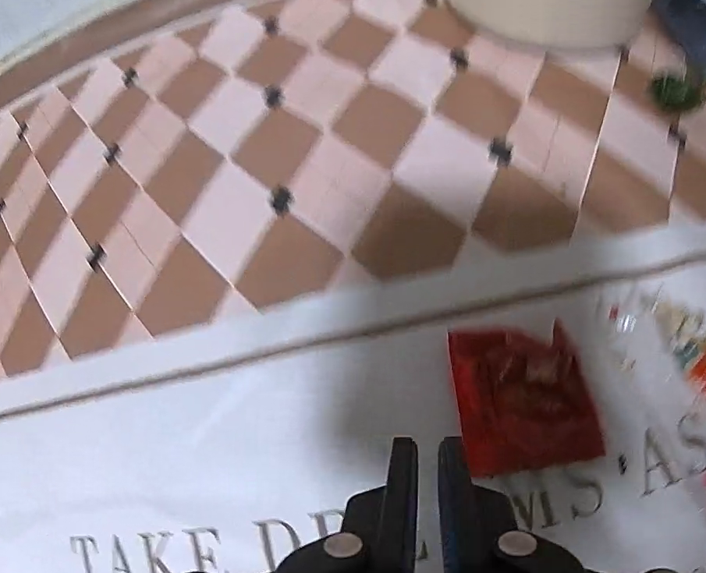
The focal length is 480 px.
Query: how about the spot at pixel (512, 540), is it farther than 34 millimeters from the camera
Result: yes
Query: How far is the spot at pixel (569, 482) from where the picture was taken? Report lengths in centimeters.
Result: 15.2 centimeters
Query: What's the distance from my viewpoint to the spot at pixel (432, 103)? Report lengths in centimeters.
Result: 24.3 centimeters
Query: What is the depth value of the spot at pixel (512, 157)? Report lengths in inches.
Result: 8.7 inches
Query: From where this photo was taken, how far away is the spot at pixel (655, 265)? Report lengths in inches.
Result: 7.2 inches
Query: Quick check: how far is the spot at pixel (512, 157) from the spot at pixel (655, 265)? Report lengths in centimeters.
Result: 8.7 centimeters
